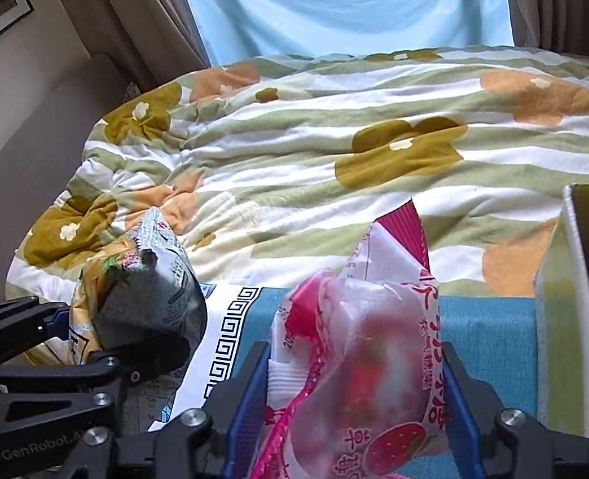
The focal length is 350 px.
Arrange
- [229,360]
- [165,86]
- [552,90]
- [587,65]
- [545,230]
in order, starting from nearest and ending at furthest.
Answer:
[229,360] < [545,230] < [552,90] < [587,65] < [165,86]

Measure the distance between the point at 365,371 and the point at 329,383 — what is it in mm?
11

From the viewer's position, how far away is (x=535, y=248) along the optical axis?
1.477 ft

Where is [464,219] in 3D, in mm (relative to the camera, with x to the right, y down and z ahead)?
(275, -36, 515)

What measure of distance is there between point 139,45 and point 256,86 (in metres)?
0.64

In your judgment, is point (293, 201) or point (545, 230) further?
point (293, 201)

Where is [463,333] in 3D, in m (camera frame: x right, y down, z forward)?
(0.142, 0.080, 0.261)

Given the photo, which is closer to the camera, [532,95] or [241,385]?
[241,385]

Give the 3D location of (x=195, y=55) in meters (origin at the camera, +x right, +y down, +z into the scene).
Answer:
(-0.421, -0.733, 1.210)

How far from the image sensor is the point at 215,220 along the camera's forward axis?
0.76 metres

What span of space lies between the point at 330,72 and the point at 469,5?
2.119 ft

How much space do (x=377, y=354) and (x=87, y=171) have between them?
1057mm

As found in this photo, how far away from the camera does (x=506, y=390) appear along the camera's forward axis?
21.6 centimetres

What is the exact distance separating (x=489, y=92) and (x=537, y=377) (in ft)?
2.28

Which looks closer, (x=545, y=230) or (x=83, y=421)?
(x=83, y=421)

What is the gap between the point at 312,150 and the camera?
786 millimetres

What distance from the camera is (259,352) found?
0.345 feet

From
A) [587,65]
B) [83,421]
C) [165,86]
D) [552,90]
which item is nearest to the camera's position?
[83,421]

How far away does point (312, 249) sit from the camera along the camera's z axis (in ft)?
1.95

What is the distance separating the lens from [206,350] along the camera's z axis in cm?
34.4

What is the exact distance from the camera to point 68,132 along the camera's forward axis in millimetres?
1043

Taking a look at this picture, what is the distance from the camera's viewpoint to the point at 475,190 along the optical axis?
52.7 cm

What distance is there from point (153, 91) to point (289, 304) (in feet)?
4.01
